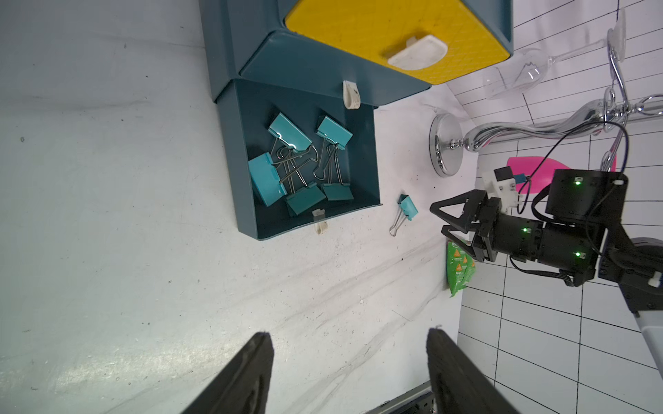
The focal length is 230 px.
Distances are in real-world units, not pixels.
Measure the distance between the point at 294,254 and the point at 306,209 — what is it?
0.061 metres

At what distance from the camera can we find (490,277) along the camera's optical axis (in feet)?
2.450

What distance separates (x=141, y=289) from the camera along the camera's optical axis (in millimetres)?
211

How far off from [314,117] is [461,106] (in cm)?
54.8

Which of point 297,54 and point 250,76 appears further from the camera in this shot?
point 250,76

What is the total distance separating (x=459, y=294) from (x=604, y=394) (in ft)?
1.121

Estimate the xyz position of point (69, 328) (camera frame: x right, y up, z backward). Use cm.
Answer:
(-21.5, -8.8, -18.3)

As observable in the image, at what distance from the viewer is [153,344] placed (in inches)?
8.59

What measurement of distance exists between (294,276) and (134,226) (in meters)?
0.179

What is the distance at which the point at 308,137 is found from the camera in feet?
1.064

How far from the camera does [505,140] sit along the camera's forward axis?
795 millimetres

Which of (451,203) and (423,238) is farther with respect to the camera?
(423,238)

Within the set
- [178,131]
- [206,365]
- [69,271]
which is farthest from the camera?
[206,365]

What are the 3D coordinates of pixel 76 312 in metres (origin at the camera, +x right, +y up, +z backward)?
(-0.212, -0.078, -0.185)

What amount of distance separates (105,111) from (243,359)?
237 millimetres

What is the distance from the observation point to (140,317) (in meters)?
0.211

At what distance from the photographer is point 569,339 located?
1.935ft

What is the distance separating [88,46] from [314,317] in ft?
1.162

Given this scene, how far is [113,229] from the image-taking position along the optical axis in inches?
7.78

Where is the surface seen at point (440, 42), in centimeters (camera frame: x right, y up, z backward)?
(6.3, 10.1, -15.1)

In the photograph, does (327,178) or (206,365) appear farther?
(327,178)

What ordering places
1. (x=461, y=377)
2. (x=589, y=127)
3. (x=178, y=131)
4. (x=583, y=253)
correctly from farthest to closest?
(x=589, y=127)
(x=583, y=253)
(x=178, y=131)
(x=461, y=377)

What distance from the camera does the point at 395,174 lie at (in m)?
0.473
